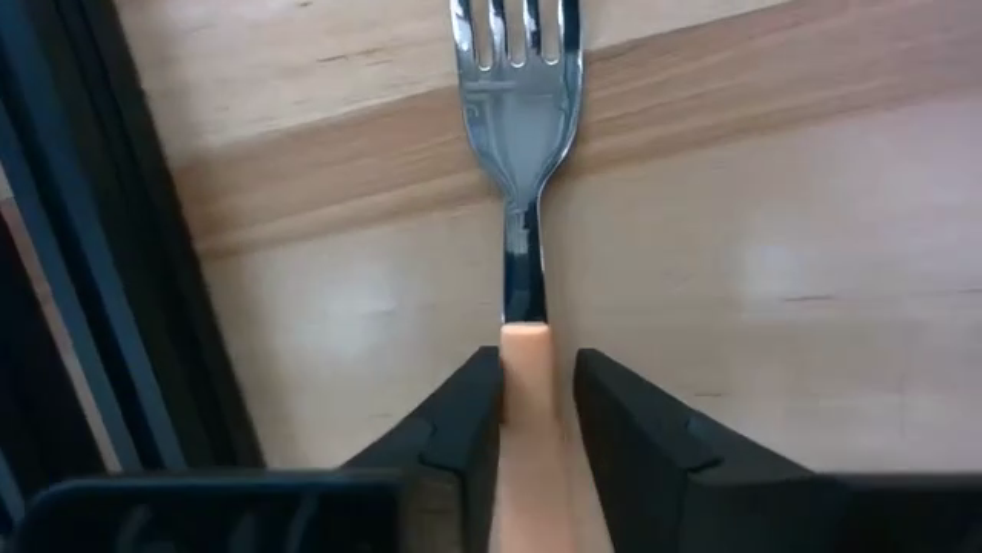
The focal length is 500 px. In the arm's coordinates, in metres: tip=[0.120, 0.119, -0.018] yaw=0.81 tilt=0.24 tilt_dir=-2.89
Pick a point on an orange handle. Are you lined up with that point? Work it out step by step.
Orange handle: pixel (527, 369)
Where the gripper would land: (541, 367)
Error right in the image ≈ -0.001 m
Error up in the image ≈ 0.005 m
Image right, in the arm's axes = (cos(yaw), sin(yaw)) = (cos(0.81), sin(0.81)) = (0.689, 0.724)
Image up, in the arm's axes = (-sin(yaw), cos(yaw)) = (-0.724, 0.689)
Move = error right * image right + error up * image up = -0.001 * (0.689, 0.724) + 0.005 * (-0.724, 0.689) = (-0.004, 0.003) m
Target = tip + move = (0.120, 0.119) + (-0.004, 0.003) = (0.116, 0.122) m
Distance to move = sqrt((-0.004)^2 + 0.003^2) = 0.005 m
Lined up (within 0.02 m)? 0.005 < 0.02, so yes
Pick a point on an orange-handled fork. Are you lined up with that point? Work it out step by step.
Orange-handled fork: pixel (522, 183)
Where the gripper would land: (541, 367)
Error right in the image ≈ -0.003 m
Error up in the image ≈ 0.040 m
Image right, in the arm's axes = (cos(yaw), sin(yaw)) = (cos(0.81), sin(0.81)) = (0.689, 0.724)
Image up, in the arm's axes = (-sin(yaw), cos(yaw)) = (-0.724, 0.689)
Move = error right * image right + error up * image up = -0.003 * (0.689, 0.724) + 0.040 * (-0.724, 0.689) = (-0.031, 0.025) m
Target = tip + move = (0.120, 0.119) + (-0.031, 0.025) = (0.089, 0.144) m
Distance to move = sqrt((-0.031)^2 + 0.025^2) = 0.040 m
Lined up (within 0.02 m)? 0.040 >= 0.02, so no
